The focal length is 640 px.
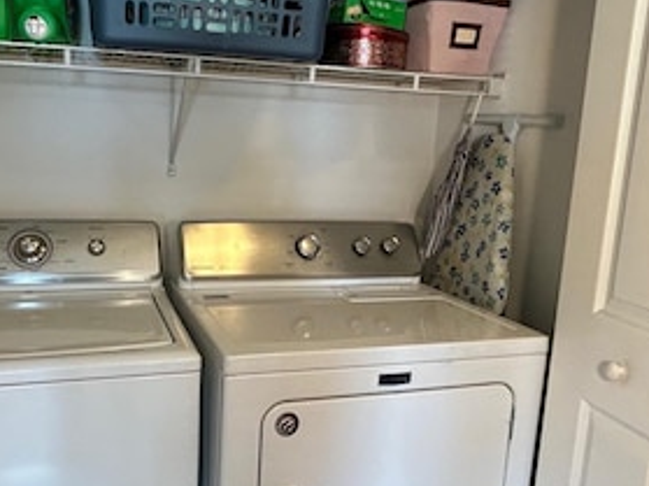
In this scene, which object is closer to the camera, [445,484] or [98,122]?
[445,484]

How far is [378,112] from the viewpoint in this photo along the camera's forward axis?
7.25 ft

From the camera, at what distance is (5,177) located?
1.78m

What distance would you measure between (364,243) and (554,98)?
0.68 metres

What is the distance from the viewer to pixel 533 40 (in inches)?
75.0

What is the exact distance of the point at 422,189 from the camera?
7.62ft

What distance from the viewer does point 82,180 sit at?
1.87 meters

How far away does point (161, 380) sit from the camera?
131cm

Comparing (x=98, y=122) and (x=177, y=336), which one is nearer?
(x=177, y=336)

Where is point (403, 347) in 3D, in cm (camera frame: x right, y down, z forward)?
(17, 24, 147)

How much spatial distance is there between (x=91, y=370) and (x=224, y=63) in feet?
2.85

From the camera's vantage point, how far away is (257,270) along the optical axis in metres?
1.93

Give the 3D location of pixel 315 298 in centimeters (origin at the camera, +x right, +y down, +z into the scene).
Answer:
(-4, 17, 189)

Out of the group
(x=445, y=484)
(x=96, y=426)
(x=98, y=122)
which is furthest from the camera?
(x=98, y=122)

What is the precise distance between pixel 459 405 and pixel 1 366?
102cm

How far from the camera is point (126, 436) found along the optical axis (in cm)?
130

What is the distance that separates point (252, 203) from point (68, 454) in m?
1.05

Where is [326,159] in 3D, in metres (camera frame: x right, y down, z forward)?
(-0.01, -0.28, 2.17)

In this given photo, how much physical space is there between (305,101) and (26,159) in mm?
889

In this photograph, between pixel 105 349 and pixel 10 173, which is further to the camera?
pixel 10 173

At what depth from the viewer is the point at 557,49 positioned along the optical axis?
6.05 ft

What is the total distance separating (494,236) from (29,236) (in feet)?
4.27

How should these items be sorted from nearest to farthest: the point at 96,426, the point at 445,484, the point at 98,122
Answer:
the point at 96,426, the point at 445,484, the point at 98,122
